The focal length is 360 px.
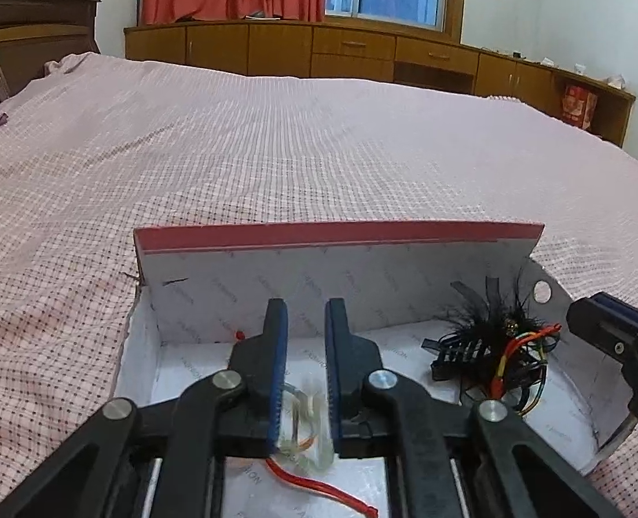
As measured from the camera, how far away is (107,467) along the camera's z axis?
50 mm

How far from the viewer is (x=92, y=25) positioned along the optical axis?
3.604 feet

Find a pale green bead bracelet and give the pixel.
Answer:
(310, 426)

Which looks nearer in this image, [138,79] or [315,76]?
[138,79]

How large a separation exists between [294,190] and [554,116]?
223.1 cm

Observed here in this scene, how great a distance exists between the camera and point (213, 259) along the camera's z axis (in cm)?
18.5

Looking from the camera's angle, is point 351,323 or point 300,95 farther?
point 300,95

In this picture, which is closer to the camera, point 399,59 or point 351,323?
point 351,323

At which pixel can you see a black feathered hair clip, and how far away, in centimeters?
[480,339], 19.5 centimeters

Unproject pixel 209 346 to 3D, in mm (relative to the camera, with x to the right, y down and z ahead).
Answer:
(-69, 57, 215)

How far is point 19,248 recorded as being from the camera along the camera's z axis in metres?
0.245

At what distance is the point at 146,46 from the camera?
63.61 inches

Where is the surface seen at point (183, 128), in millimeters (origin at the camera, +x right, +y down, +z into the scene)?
(-232, -222, 550)

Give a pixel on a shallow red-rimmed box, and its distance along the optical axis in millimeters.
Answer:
(338, 235), 193 millimeters

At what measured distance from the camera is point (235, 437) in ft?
0.221

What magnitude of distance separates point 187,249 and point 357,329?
12.4 centimetres

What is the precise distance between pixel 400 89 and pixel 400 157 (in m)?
0.606

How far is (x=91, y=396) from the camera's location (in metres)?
0.157

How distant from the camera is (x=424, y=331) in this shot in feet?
0.793

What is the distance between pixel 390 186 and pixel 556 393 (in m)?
0.302
